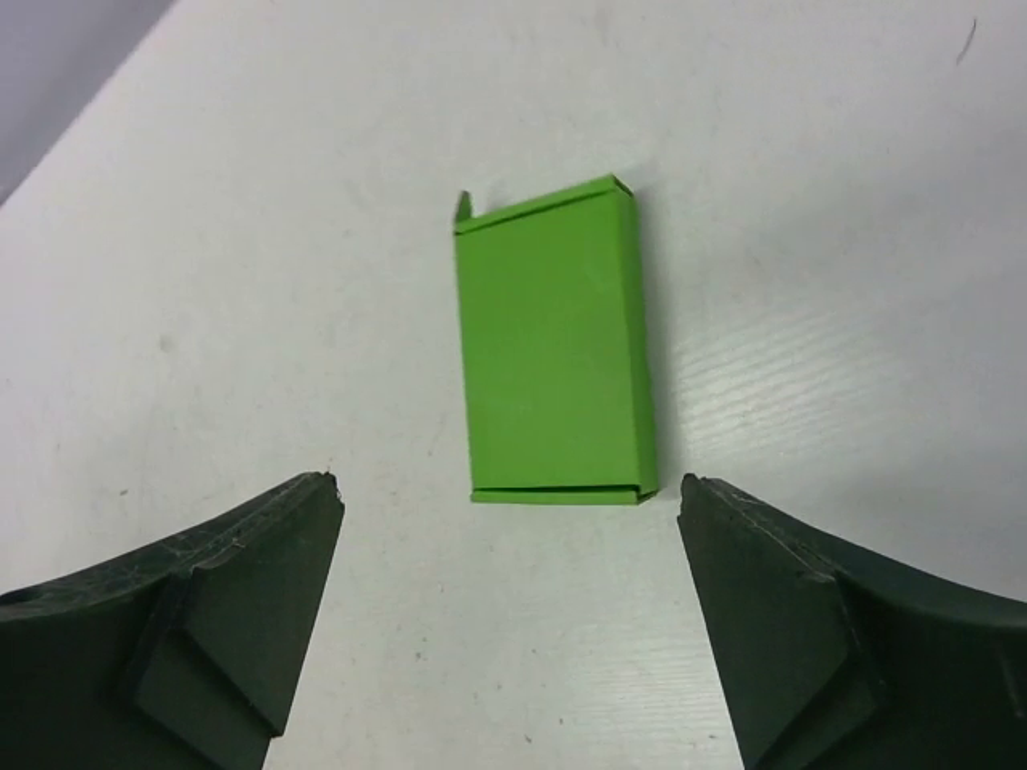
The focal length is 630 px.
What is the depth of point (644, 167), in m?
0.275
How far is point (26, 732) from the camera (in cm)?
6.1
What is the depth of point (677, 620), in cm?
25.5
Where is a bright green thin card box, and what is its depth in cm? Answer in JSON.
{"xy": [562, 432], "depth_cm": 25.6}
